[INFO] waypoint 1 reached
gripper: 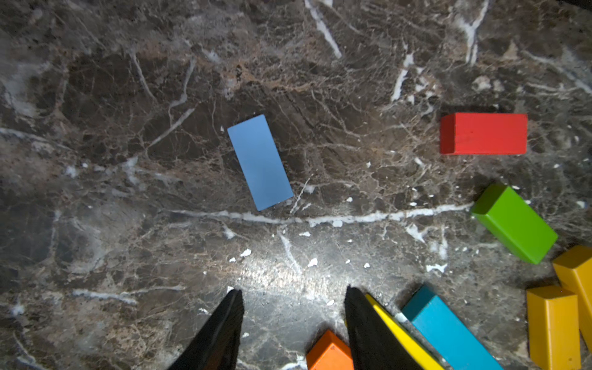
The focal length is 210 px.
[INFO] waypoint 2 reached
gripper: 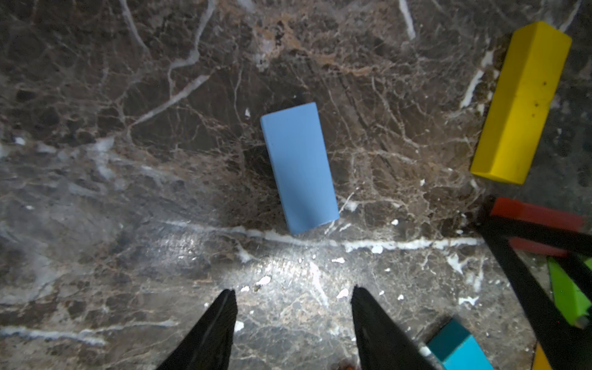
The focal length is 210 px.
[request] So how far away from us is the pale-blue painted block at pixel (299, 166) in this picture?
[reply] 10.8 centimetres
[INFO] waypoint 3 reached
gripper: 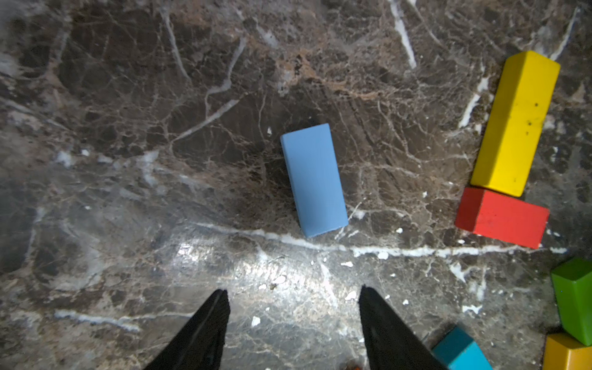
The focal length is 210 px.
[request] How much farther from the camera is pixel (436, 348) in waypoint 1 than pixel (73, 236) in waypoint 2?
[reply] 5.8 centimetres
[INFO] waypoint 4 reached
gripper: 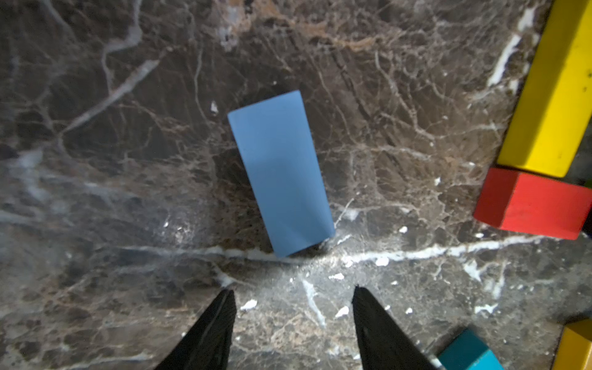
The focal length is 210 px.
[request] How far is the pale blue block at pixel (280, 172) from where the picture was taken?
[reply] 8.4 centimetres
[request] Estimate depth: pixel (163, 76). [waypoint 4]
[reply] 8.2 centimetres
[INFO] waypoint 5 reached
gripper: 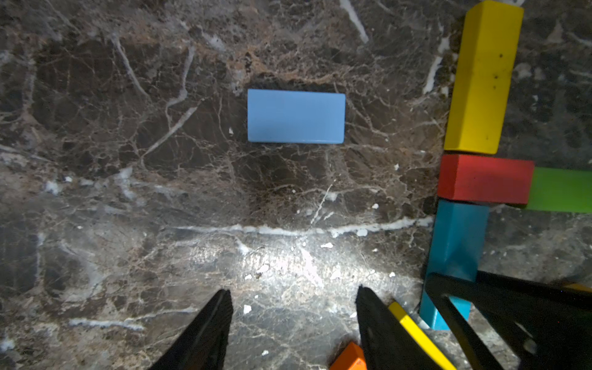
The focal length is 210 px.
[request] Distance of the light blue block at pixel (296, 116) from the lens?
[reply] 12.7 centimetres
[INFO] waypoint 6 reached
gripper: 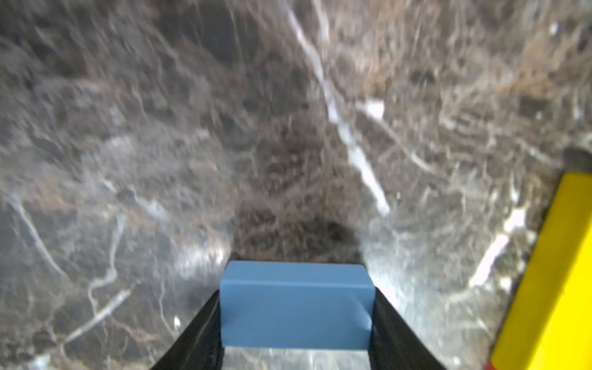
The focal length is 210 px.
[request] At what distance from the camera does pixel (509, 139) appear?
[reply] 8.5 centimetres
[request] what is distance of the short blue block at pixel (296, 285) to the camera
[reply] 8.0 centimetres
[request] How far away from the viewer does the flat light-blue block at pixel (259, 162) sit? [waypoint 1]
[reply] 15.0 centimetres
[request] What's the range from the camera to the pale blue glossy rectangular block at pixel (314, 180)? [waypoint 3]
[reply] 12.4 centimetres
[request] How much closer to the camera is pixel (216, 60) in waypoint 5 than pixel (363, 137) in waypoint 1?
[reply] 3.6 centimetres
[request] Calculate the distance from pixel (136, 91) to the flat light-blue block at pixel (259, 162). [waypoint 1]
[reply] 10.7 centimetres
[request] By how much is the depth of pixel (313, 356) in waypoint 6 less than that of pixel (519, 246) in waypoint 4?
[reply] 3.3 centimetres
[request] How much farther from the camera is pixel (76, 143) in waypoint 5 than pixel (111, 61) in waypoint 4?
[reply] 5.1 centimetres
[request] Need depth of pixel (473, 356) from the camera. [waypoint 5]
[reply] 10.9 centimetres
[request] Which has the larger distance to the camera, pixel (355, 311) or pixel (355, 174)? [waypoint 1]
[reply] Pixel (355, 174)
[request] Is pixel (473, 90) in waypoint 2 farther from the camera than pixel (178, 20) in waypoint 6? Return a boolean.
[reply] True
